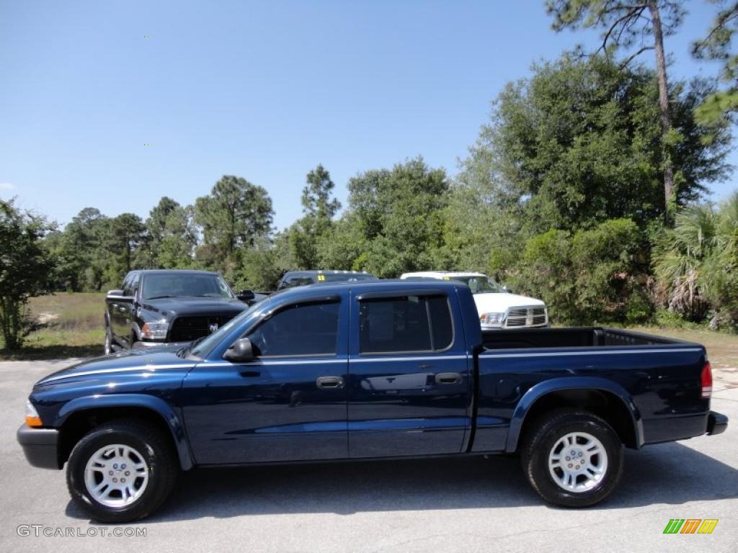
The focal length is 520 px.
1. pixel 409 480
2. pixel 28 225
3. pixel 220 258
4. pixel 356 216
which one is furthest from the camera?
pixel 220 258

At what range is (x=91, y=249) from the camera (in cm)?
7556

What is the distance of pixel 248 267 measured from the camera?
4281 cm

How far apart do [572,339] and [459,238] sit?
1781 cm

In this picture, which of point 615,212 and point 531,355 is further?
point 615,212

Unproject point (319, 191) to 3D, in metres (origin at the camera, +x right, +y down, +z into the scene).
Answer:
(-4.99, -8.56, 52.25)

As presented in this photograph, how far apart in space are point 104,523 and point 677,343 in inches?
188

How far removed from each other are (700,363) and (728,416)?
3129 mm

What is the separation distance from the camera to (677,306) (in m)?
14.1

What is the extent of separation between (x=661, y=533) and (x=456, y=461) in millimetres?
1873

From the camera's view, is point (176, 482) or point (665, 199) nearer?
point (176, 482)

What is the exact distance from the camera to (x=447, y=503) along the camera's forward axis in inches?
162

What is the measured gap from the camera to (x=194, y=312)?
777 cm

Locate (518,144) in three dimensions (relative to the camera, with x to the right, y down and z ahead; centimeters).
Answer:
(515, -455, 1778)

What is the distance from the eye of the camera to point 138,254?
2618 inches

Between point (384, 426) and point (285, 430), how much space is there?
750 millimetres

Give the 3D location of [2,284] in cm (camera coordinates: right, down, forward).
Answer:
(-758, 16, 1070)

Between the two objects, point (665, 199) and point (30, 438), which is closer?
point (30, 438)

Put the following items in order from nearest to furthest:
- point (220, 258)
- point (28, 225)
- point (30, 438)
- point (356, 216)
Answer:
point (30, 438)
point (28, 225)
point (356, 216)
point (220, 258)

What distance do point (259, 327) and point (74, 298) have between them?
3564cm

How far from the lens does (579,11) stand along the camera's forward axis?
699 inches

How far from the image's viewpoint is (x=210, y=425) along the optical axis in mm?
3850

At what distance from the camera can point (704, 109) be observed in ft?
43.8
